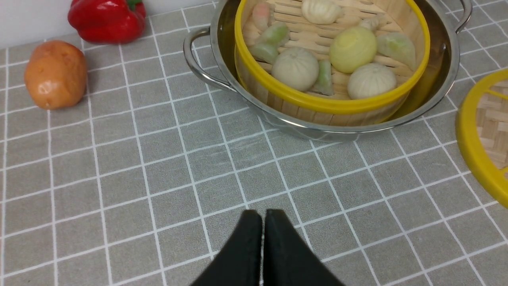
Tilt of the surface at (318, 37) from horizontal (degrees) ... 2
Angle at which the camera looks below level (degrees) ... 59
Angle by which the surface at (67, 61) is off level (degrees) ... 38
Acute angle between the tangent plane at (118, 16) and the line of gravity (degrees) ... 17
